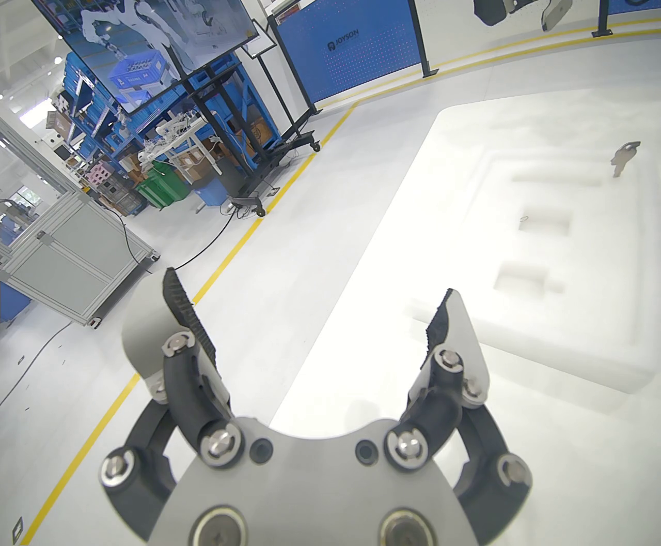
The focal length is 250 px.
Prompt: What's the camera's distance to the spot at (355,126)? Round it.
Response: 2.4 m.

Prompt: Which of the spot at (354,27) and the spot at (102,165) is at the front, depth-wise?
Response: The spot at (354,27).

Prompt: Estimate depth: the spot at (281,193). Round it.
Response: 2.2 m.

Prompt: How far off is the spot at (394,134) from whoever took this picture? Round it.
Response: 1.9 m.

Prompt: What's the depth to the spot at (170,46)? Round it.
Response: 1.5 m.

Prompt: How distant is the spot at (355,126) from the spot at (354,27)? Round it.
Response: 1.1 m.

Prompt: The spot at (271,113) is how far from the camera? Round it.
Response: 2.8 m.

